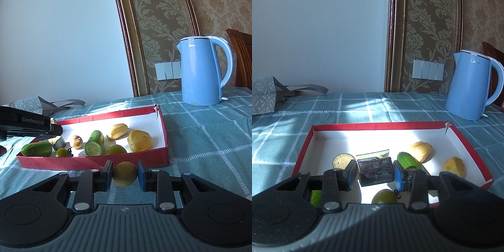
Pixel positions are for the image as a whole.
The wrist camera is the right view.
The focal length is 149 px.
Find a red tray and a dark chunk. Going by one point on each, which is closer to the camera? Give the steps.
Red tray: at (470, 148), depth ≈ 25.3 cm
Dark chunk: at (376, 171), depth ≈ 13.2 cm
Compare the depths: 13.2 < 25.3
Closer to the camera: dark chunk
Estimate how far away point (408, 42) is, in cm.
58.4
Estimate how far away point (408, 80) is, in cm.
67.4
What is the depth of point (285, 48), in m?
0.548
